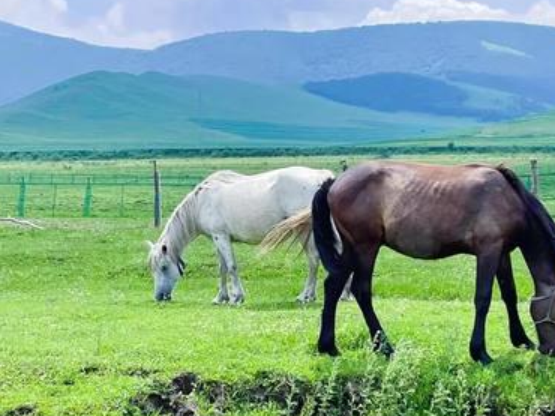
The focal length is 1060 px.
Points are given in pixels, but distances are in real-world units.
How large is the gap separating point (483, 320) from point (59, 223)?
25.6 meters

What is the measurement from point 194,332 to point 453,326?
3.19 metres

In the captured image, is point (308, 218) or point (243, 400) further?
point (308, 218)

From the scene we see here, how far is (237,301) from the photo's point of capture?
56.0 ft

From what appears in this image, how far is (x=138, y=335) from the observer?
12.7m

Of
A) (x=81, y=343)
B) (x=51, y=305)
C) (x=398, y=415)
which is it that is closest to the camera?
(x=398, y=415)

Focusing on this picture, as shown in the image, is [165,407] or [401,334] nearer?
[165,407]

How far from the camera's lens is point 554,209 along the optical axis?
4632 centimetres

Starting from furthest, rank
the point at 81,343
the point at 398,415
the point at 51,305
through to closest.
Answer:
the point at 51,305 → the point at 81,343 → the point at 398,415

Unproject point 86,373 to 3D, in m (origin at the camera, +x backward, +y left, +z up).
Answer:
(-11.00, 1.98, -1.71)

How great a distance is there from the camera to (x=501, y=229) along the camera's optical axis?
446 inches

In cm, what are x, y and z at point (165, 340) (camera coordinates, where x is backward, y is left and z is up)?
(-1229, 129, -153)

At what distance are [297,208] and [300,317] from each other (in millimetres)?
3327

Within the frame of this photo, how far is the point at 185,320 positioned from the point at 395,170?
12.4 ft

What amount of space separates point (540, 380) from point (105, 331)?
5.49m

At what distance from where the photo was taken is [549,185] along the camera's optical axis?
67692 millimetres

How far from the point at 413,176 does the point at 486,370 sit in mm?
2330

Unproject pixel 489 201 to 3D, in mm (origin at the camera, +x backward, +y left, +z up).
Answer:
(-11380, -2279, 65)

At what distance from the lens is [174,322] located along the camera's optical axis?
45.4 ft

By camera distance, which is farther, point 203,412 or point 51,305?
point 51,305

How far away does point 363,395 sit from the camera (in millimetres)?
10340

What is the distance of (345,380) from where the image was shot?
1070 cm

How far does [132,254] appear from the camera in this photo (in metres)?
23.3
